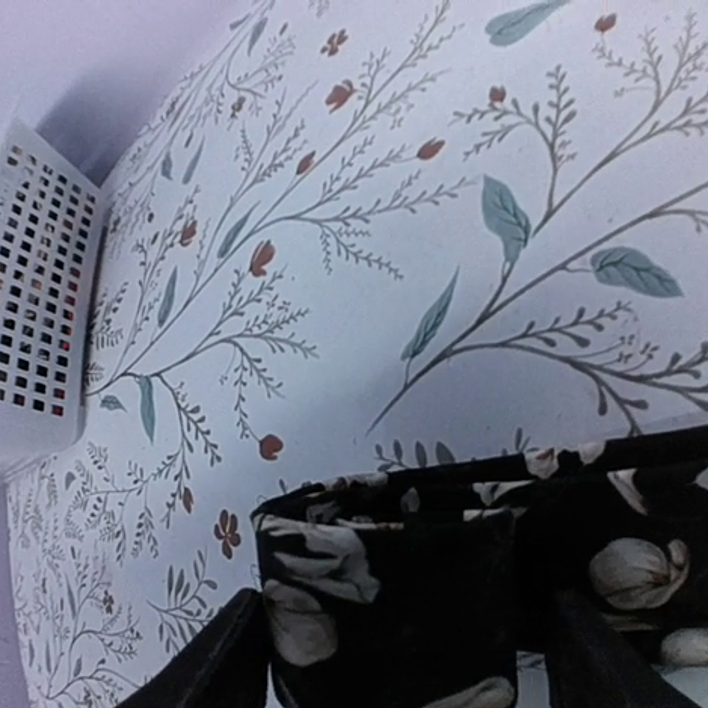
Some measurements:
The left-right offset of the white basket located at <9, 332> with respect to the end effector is 8.9in left.
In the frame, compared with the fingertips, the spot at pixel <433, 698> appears lower.
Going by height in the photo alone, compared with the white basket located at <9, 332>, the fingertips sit lower.
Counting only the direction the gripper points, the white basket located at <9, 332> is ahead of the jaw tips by 6.0in.
